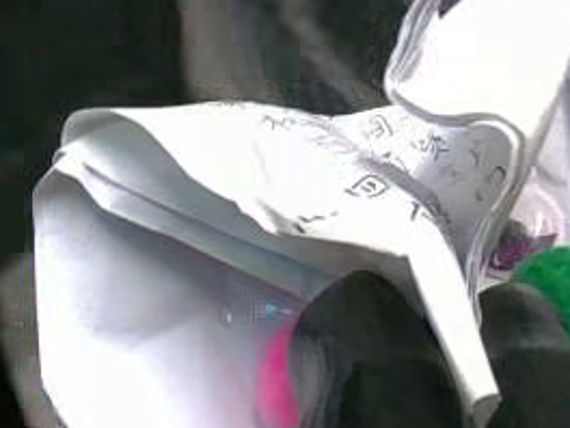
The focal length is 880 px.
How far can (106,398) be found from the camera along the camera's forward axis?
10.9 centimetres

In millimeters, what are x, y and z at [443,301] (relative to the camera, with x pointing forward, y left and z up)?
(75, -14, -8)

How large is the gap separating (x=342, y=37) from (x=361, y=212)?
1.165 feet

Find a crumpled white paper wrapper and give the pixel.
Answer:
[391, 266]

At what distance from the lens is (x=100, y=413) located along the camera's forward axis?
10.8 cm

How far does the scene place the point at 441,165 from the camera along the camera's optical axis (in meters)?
0.108

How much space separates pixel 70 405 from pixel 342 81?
35.4 cm

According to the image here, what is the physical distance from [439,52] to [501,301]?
41 mm

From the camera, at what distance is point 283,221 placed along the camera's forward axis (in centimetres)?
9.6

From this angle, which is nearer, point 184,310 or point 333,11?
point 184,310

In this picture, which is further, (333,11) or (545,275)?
(333,11)

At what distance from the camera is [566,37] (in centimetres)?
11.3

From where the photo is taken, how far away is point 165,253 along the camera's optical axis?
113 millimetres

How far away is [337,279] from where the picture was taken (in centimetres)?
9.5

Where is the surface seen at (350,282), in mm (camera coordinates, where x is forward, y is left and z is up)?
(90, -7, -7)

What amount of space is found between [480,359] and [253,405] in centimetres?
4.9

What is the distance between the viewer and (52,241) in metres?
0.110
